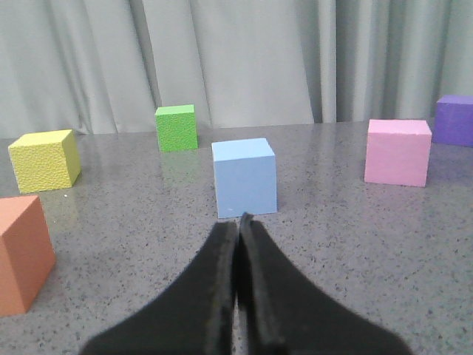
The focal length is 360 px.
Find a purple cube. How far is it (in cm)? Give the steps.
Position in the image: (454, 115)
Edges: (452, 95), (452, 144)
Size in pixels = 144 - 95 = 49 px
Physical size ≈ 7.2 cm
Distance from the camera = focal length × physical size / size in pixels = 360 × 7.2 / 49 = 52.9 cm
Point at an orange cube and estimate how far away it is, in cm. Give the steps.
Position in the image: (26, 253)
Edges: (27, 196), (27, 310)
Size in pixels = 310 - 196 = 114 px
Physical size ≈ 8.2 cm
Distance from the camera = focal length × physical size / size in pixels = 360 × 8.2 / 114 = 25.9 cm
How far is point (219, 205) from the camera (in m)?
0.355
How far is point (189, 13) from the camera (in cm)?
63.0
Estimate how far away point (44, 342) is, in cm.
22.7
